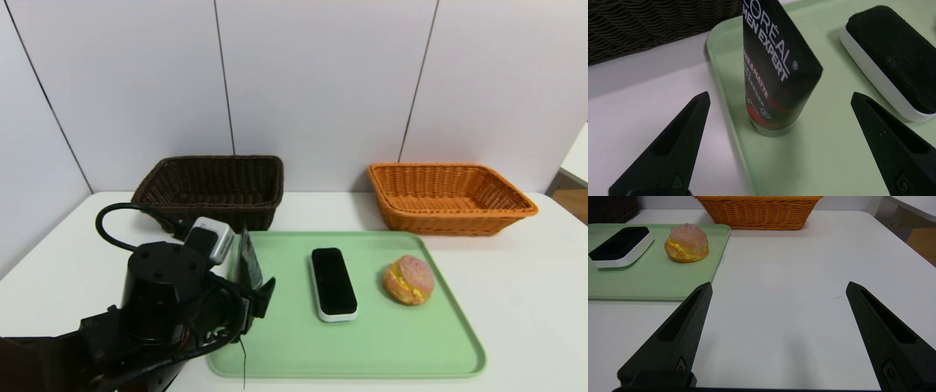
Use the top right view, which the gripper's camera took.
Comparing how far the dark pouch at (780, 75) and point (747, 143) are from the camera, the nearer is the dark pouch at (780, 75).
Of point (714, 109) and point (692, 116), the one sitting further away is point (714, 109).
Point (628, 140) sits 19.4 centimeters from the camera.
